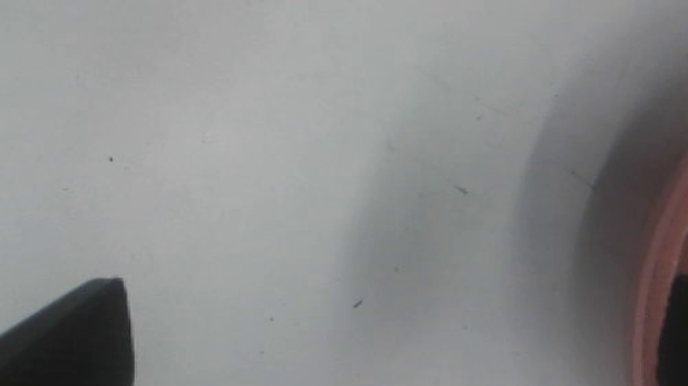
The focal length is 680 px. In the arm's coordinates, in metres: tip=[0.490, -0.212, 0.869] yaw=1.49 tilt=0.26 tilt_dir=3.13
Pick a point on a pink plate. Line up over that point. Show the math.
Pink plate: at (677, 243)
Where the gripper would land: (393, 202)
Offset right in the picture: about 0.094 m
Offset up in the picture: about -0.010 m
Picture right, in the arm's axes = (cos(yaw), sin(yaw)) = (cos(1.49), sin(1.49)) = (0.081, 0.997)
Picture up, in the arm's axes = (-sin(yaw), cos(yaw)) = (-0.997, 0.081)
Move = offset right * picture right + offset up * picture up = 0.094 * (0.081, 0.997) + (-0.010) * (-0.997, 0.081) = (0.018, 0.093) m
Goal = tip + move = (0.490, -0.212) + (0.018, 0.093) = (0.508, -0.119) m
Length of the move = sqrt(0.018^2 + 0.093^2) = 0.095 m
Lined up before the move (within 0.02 m)? 0.095 >= 0.02, so no
